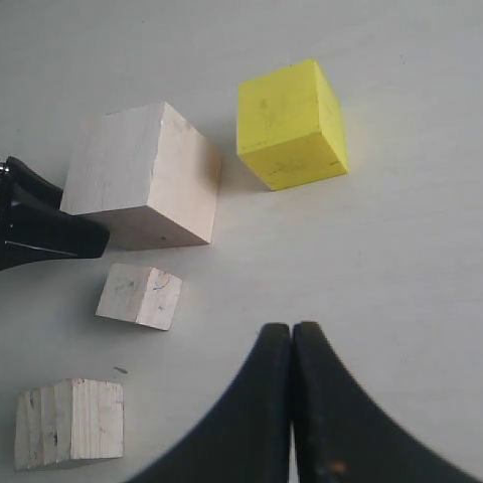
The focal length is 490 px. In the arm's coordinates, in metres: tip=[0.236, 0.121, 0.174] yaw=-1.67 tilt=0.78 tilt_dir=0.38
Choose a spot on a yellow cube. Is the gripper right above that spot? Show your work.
Yellow cube: pixel (290, 120)
Going straight down, the gripper lands at: (418, 379)
Offset right in the picture ≈ -0.063 m
Offset up in the picture ≈ 0.160 m
Picture right, in the arm's axes = (cos(yaw), sin(yaw)) = (cos(-1.67), sin(-1.67)) = (-0.099, -0.995)
Picture up, in the arm's axes = (-sin(yaw), cos(yaw)) = (0.995, -0.099)
Move = offset right * picture right + offset up * picture up = -0.063 * (-0.099, -0.995) + 0.160 * (0.995, -0.099) = (0.165, 0.047) m
Target = tip + move = (0.236, 0.121) + (0.165, 0.047) = (0.401, 0.168) m
Distance to move = sqrt(0.165^2 + 0.047^2) = 0.172 m
Lined up (within 0.02 m)? 0.172 >= 0.02, so no
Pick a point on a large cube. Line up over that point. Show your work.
Large cube: pixel (144, 171)
Going straight down, the gripper lands at: (418, 379)
Offset right in the picture ≈ -0.159 m
Offset up in the picture ≈ 0.129 m
Picture right, in the arm's axes = (cos(yaw), sin(yaw)) = (cos(-1.67), sin(-1.67)) = (-0.099, -0.995)
Picture up, in the arm's axes = (-sin(yaw), cos(yaw)) = (0.995, -0.099)
Move = offset right * picture right + offset up * picture up = -0.159 * (-0.099, -0.995) + 0.129 * (0.995, -0.099) = (0.144, 0.145) m
Target = tip + move = (0.236, 0.121) + (0.144, 0.145) = (0.380, 0.266) m
Distance to move = sqrt(0.144^2 + 0.145^2) = 0.204 m
Already lined up (within 0.02 m)? 0.204 >= 0.02, so no
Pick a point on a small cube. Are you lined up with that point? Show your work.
Small cube: pixel (68, 420)
Going straight down, the gripper lands at: (418, 379)
Offset right in the picture ≈ -0.214 m
Offset up in the picture ≈ -0.027 m
Picture right, in the arm's axes = (cos(yaw), sin(yaw)) = (cos(-1.67), sin(-1.67)) = (-0.099, -0.995)
Picture up, in the arm's axes = (-sin(yaw), cos(yaw)) = (0.995, -0.099)
Move = offset right * picture right + offset up * picture up = -0.214 * (-0.099, -0.995) + (-0.027) * (0.995, -0.099) = (-0.006, 0.216) m
Target = tip + move = (0.236, 0.121) + (-0.006, 0.216) = (0.230, 0.337) m
Distance to move = sqrt((-0.006)^2 + 0.216^2) = 0.216 m
Lined up (within 0.02 m)? 0.216 >= 0.02, so no
